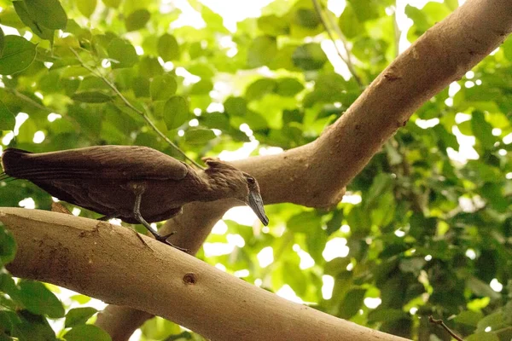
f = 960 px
Question: From this vantage point, how far off is the green leaf at pixel (39, 299) in m?
Answer: 1.58

Question: Tell me the distance from the viewpoint to the twig at pixel (132, 107). Measure in m.
Answer: 1.96

Question: Is the surface at (72, 179) less than 3 m from the camera? Yes or no?
Answer: Yes

